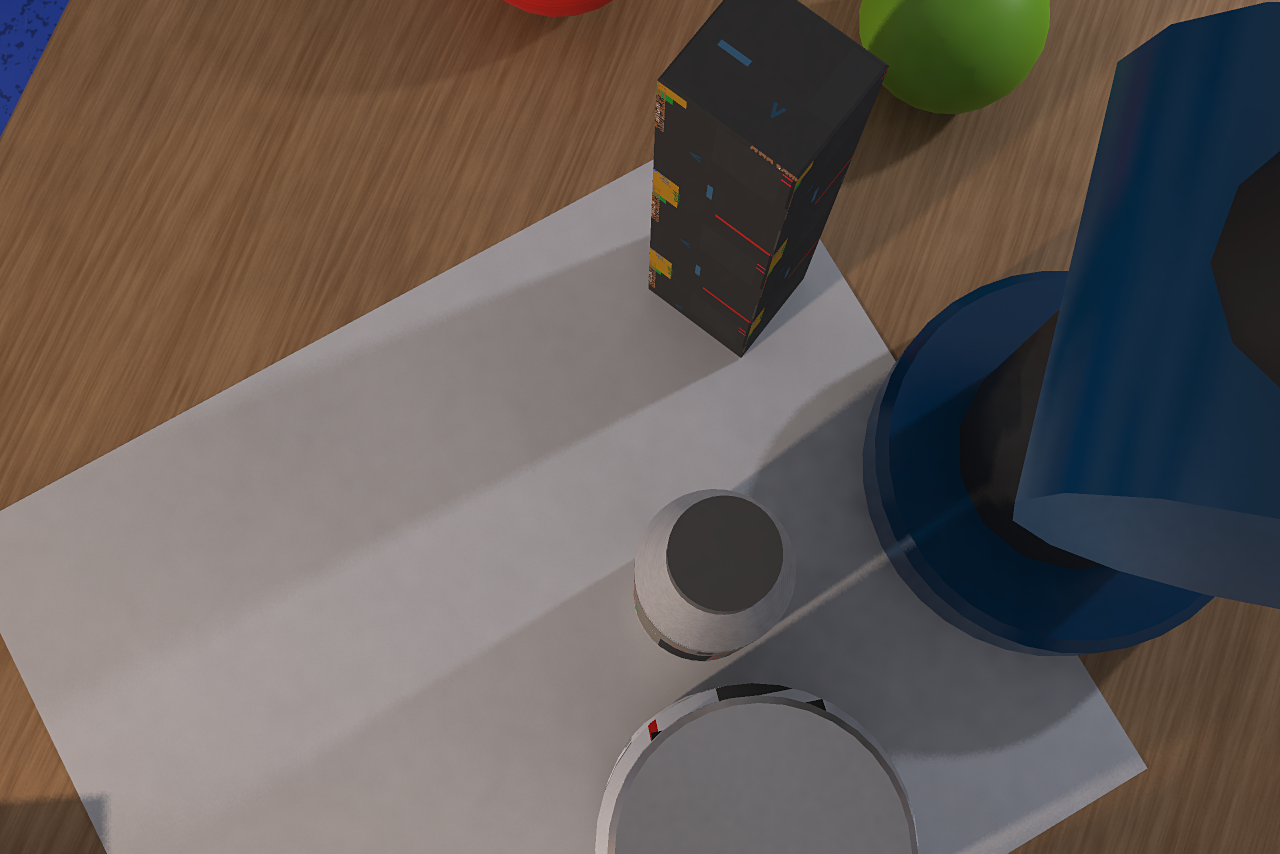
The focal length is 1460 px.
Compute the depth of the point at <7, 509> in camera coordinates. Tell me briefly. That's 52.1 centimeters.
Which of the point at <770, 717> and the point at <189, 763> is at the front, depth-wise? Tell me briefly. Should be the point at <770, 717>.
What's nearer the camera in this picture, the point at <958, 474> or the box at pixel <752, 160>? Tell me briefly. Closer: the box at pixel <752, 160>
In terms of distance from the camera, does the point at <361, 212> exceed the point at <728, 225>? Yep
What distance separates the bottle at pixel <712, 574> from the camera? Tell me briefly. 37.5 centimeters.
Determine the distance from the point at <958, 474> to the box at pixel <752, 160>. Tell me briefly. Around 17.1 centimeters, point to point.
camera to the point at <647, 379> distance pls
Tell me briefly. Around 53.1 centimeters.
Based on this photo, what's the distance between the point at <770, 717> and the bottle at pixel <712, 574>? Tell me briefly. 4.5 centimeters
